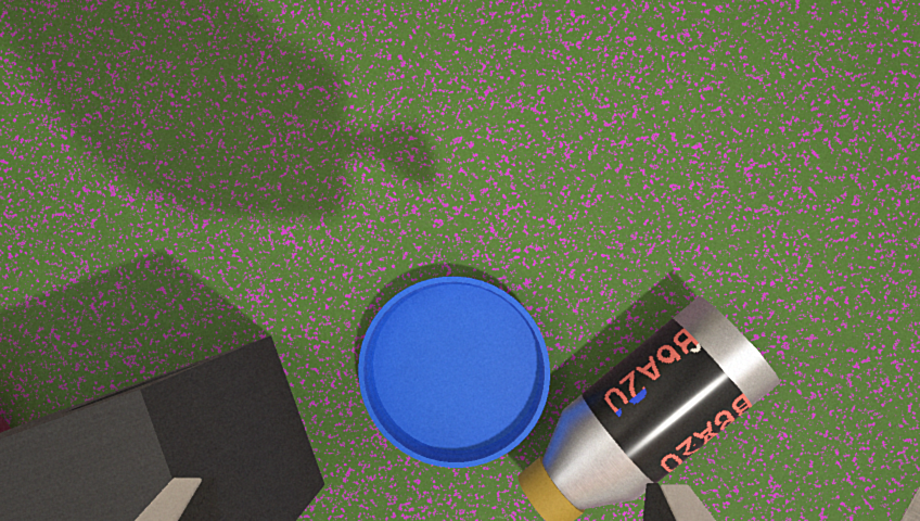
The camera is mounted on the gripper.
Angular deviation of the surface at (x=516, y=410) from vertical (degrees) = 90°
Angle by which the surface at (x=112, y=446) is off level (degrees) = 0°
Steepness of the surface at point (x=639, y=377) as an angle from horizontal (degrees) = 49°
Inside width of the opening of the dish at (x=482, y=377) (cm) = 8.4 centimeters
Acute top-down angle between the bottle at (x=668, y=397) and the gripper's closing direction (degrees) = 42°
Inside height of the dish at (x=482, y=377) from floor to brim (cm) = 1.2 centimeters
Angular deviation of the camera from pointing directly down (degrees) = 6°
